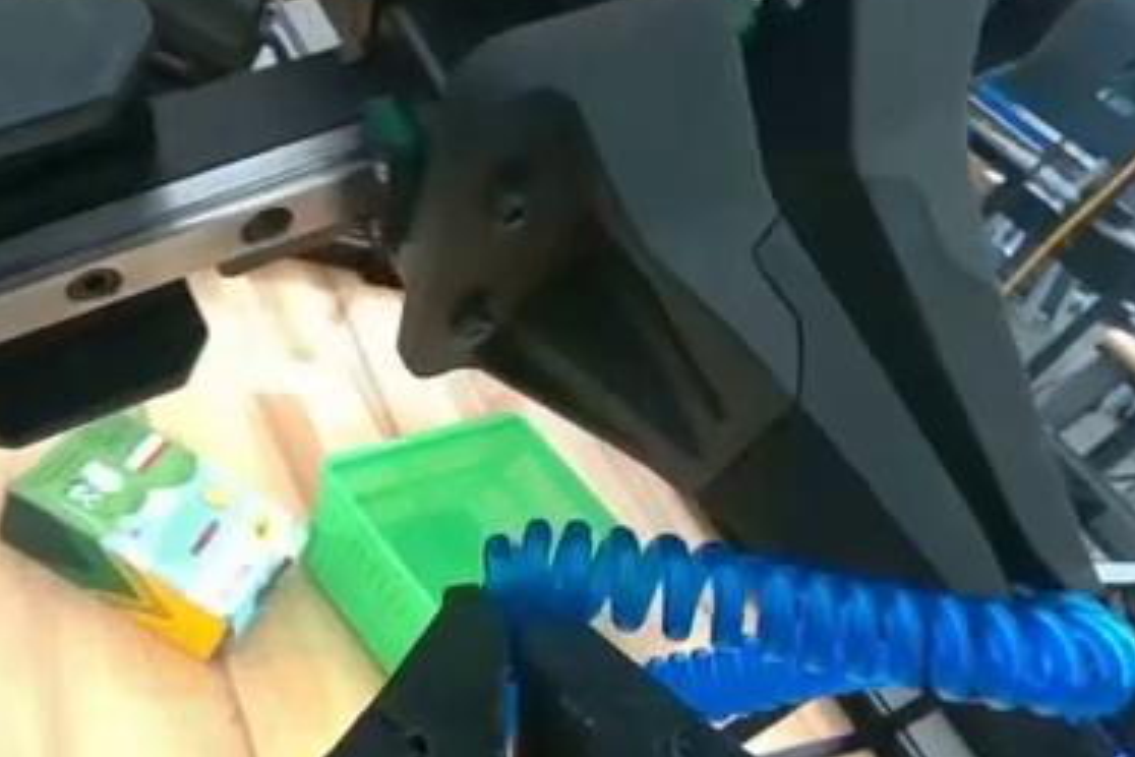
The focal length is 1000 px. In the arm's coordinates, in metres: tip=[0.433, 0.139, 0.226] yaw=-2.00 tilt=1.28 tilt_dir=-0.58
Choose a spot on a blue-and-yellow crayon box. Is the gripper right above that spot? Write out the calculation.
Blue-and-yellow crayon box: pixel (135, 517)
Going straight down, the gripper lands at: (521, 628)
Error right in the picture ≈ -0.030 m
Error up in the picture ≈ 0.212 m
Picture right, in the arm's axes = (cos(yaw), sin(yaw)) = (cos(-2.00), sin(-2.00)) = (-0.416, -0.909)
Picture up, in the arm's axes = (-sin(yaw), cos(yaw)) = (0.909, -0.416)
Move = error right × picture right + error up × picture up = -0.030 × (-0.416, -0.909) + 0.212 × (0.909, -0.416) = (0.205, -0.061) m
Goal = tip + move = (0.433, 0.139) + (0.205, -0.061) = (0.638, 0.078) m
Distance to move = √(0.205² + (-0.061)²) = 0.214 m
Lined up (within 0.02 m)? 0.214 ≥ 0.02, so no
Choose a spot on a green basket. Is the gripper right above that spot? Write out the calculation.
Green basket: pixel (425, 489)
Going straight down, the gripper lands at: (521, 628)
Error right in the picture ≈ 0.099 m (measured in the arm's xy plane; from this camera angle, the point appears left of the landing spot)
Error up in the picture ≈ 0.302 m
Picture right, in the arm's axes = (cos(yaw), sin(yaw)) = (cos(-2.00), sin(-2.00)) = (-0.416, -0.909)
Picture up, in the arm's axes = (-sin(yaw), cos(yaw)) = (0.909, -0.416)
Move = error right × picture right + error up × picture up = 0.099 × (-0.416, -0.909) + 0.302 × (0.909, -0.416) = (0.233, -0.216) m
Goal = tip + move = (0.433, 0.139) + (0.233, -0.216) = (0.666, -0.077) m
Distance to move = √(0.233² + (-0.216)²) = 0.318 m
Lined up (within 0.02 m)? 0.318 ≥ 0.02, so no
